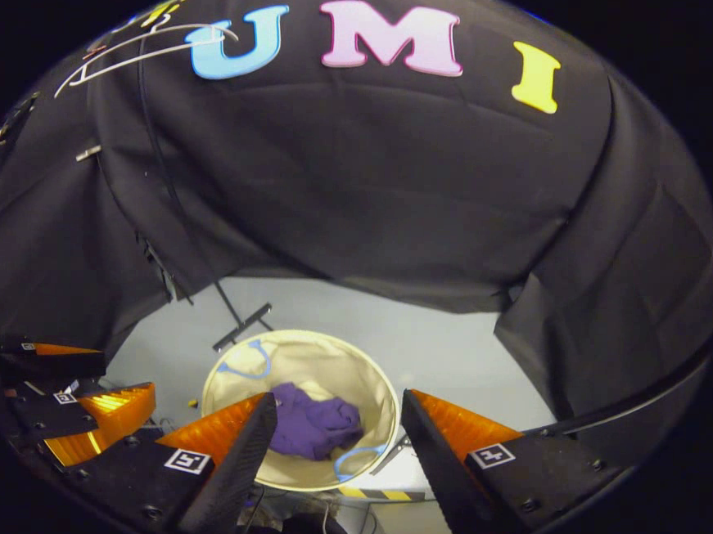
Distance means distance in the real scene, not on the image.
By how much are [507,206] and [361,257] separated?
550mm

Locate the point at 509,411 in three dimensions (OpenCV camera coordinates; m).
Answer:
(0.655, 0.657, 0.783)

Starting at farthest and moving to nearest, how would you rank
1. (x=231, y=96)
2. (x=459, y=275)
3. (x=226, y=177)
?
(x=459, y=275) > (x=226, y=177) > (x=231, y=96)

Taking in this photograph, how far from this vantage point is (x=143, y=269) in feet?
3.071

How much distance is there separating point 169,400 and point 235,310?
568mm

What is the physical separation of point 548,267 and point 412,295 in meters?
0.608

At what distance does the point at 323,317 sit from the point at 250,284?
0.407m

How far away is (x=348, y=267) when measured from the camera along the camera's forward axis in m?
0.998

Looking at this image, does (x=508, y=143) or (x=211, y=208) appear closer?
(x=508, y=143)

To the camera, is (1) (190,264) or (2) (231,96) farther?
(1) (190,264)

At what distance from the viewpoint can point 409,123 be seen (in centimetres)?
55.4

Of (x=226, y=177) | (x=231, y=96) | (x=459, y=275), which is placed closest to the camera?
(x=231, y=96)

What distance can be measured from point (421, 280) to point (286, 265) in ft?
1.864

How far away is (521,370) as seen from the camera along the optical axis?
92.0 centimetres

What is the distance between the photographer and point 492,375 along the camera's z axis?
3.000 ft

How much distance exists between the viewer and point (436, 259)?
3.042 ft

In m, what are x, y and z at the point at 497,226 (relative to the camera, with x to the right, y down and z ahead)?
(0.473, -0.158, 0.778)

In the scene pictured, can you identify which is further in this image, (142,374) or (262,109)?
(142,374)

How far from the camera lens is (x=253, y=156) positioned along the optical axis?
2.137 ft

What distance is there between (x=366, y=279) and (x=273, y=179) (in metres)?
0.564

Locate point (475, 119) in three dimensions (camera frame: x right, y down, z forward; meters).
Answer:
(0.308, -0.427, 0.512)

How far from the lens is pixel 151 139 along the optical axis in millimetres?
366

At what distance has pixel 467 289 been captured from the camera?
1.042m
